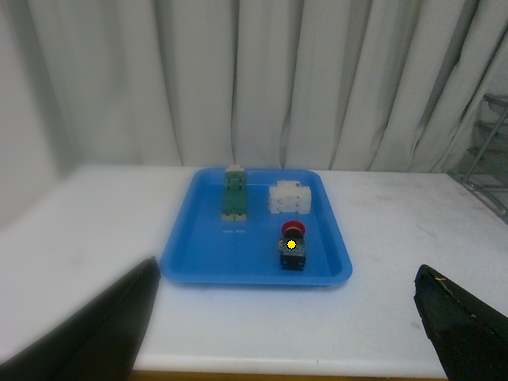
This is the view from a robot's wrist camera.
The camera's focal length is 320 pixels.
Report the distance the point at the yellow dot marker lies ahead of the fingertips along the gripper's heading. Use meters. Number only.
0.292
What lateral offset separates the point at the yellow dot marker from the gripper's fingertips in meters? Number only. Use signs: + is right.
0.048
